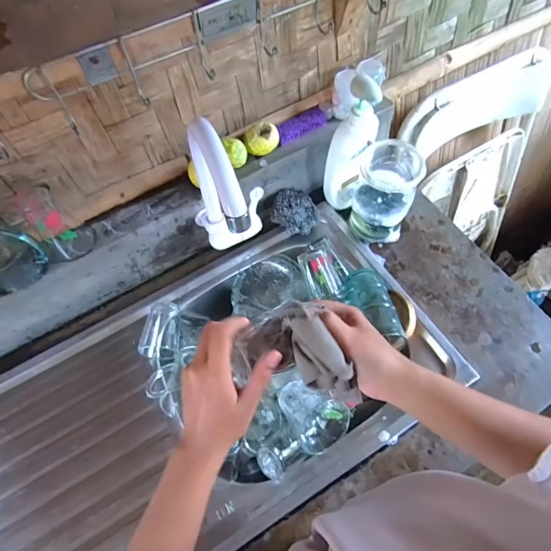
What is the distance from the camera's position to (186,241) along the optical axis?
0.674 meters

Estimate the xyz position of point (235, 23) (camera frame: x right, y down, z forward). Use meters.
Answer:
(-0.037, -0.232, 0.349)

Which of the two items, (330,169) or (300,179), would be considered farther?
(300,179)

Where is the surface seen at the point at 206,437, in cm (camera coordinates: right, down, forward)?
(-6.3, 15.0, 35.0)

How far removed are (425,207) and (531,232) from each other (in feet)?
3.029

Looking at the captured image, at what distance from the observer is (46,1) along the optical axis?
32.3 cm

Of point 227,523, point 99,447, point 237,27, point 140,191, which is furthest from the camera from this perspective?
point 140,191

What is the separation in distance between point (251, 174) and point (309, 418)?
40.6 centimetres

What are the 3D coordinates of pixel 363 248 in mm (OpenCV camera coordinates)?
(159, -48, 686)

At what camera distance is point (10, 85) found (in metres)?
0.294

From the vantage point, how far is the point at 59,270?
1.913 feet

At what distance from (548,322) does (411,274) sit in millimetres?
219

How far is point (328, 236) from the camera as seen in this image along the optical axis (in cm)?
70.1

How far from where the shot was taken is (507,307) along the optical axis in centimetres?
62.1

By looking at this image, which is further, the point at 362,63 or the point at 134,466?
the point at 362,63

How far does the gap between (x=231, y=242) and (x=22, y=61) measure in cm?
37.1

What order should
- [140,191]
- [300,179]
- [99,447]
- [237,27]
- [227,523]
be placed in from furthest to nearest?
[300,179] → [140,191] → [99,447] → [227,523] → [237,27]

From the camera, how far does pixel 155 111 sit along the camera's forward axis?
1.885 ft

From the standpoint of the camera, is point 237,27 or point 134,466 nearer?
point 237,27

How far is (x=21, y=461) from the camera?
1.887ft

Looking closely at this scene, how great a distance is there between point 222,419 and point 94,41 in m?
0.337

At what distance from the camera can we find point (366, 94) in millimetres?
539

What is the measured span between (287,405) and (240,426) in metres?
0.215
